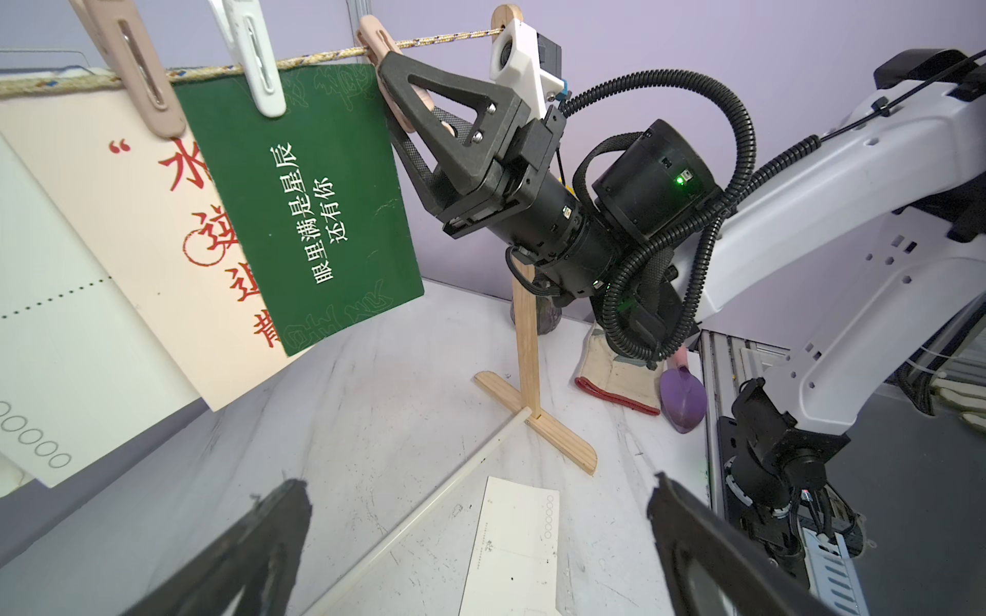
Prompt: Do we move right or left to line up with the white rod seen at (402, 527)?
Response: Left.

Prompt: Do we move right or left to line up with the green card seen at (303, 172)?
Response: Left.

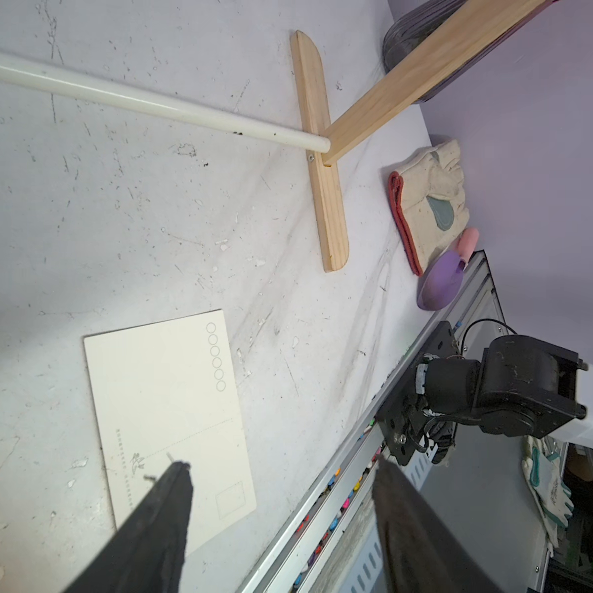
Prompt: Do we move right or left to line up with the white rod seen at (24, 75)?
Response: Left.

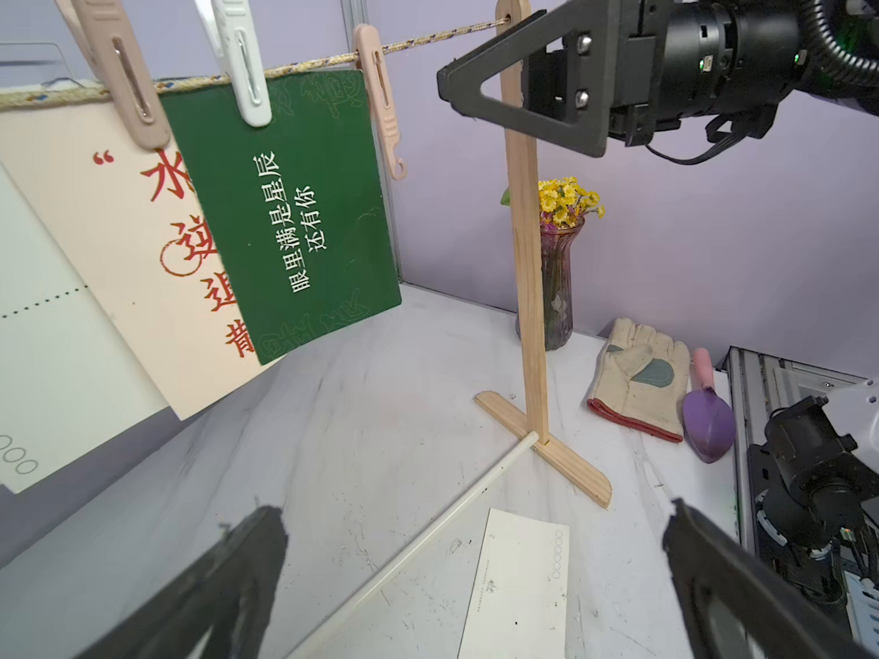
Prompt: Do we move right or left to line up with the green card seen at (285, 181)?
Response: Left.

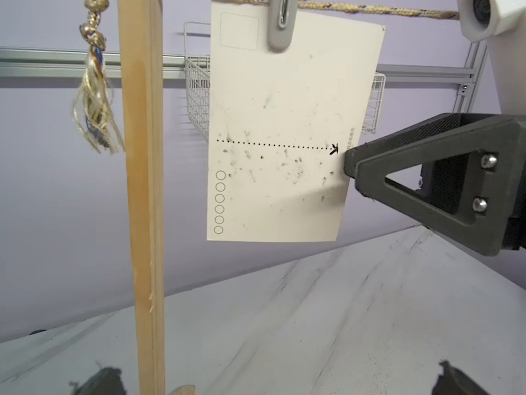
Prompt: Do we move right or left to line up with the post seen at (139, 2)?
Response: Left.

